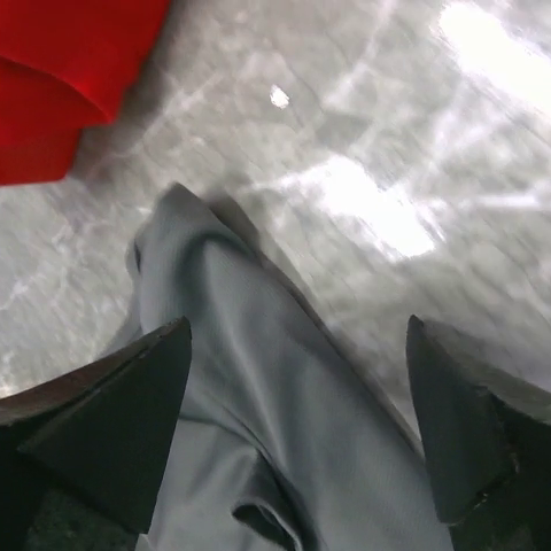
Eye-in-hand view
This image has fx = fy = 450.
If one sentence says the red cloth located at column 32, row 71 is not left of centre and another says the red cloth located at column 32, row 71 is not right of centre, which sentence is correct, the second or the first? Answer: The second.
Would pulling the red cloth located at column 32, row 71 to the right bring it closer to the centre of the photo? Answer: Yes.
